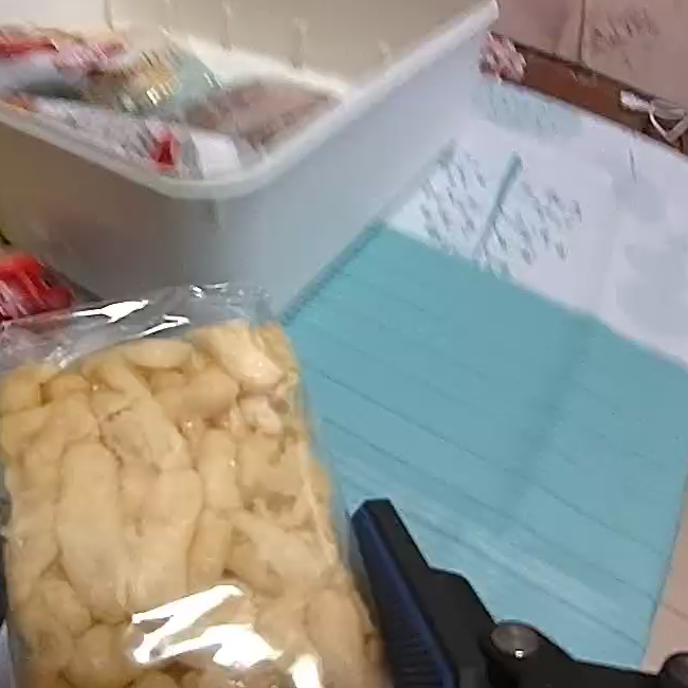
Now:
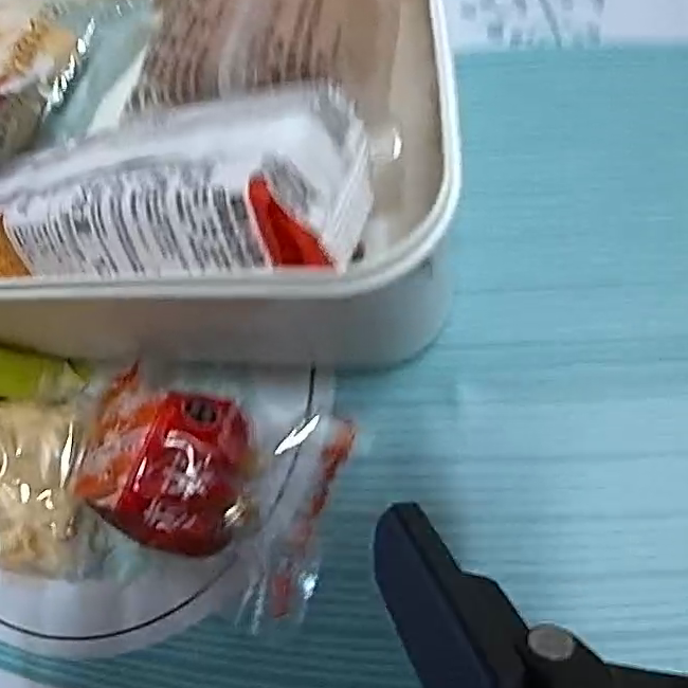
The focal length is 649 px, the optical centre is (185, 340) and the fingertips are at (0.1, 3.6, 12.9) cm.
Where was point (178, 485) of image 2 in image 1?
[0, 295]
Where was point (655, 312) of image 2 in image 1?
[409, 441]
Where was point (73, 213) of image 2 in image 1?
[75, 117]
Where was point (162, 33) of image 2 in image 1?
[212, 97]
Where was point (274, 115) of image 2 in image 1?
[217, 137]
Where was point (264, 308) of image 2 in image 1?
[113, 194]
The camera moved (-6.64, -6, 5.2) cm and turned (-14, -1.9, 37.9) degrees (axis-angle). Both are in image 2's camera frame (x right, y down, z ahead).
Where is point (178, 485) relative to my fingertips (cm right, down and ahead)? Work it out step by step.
Same point in image 1: (0, 295)
Lens distortion: small
Corrected for the turn = (0, 295) rotated by (14, 1.9, -37.9) degrees = (-22, 264)
Parallax in y = 264 - 485 = -221 px
Pixels from centre = 264 - 340 = -76 px
Depth = (focal length * move down - pixels from centre * move ahead) / parallax = (649 * (-6) - (-76) * 5.2) / (-221) = (-3894 - (-395.2)) / (-221) = -3498.8 / (-221) = 15.8 cm
Right of the camera = (x - centre x) * depth / focal length = (178 - 185) * 15.8 / 649 = -0.2 cm
Down from the camera = (y - centre y) * depth / focal length = (485 - 340) * 15.8 / 649 = 3.5 cm
Offset = (right, down, depth) - fingertips = (-0.2, 3.5, 15.8) - (0.1, 3.6, 12.9) = (-0.3, -0.1, 2.9) cm
Between the fingers? no
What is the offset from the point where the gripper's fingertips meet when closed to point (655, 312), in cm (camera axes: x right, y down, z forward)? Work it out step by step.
Same point in image 1: (409, 441)
Lens distortion: too large to triangulate
Depth ≈ 15.1 cm
Right of the camera ≈ 13.5 cm
Down from the camera ≈ -0.8 cm
Offset = (right, down, depth) - fingertips = (13.5, -0.8, 15.1) - (0.1, 3.6, 12.9) = (13.4, -4.4, 2.2) cm
Between the fingers? no
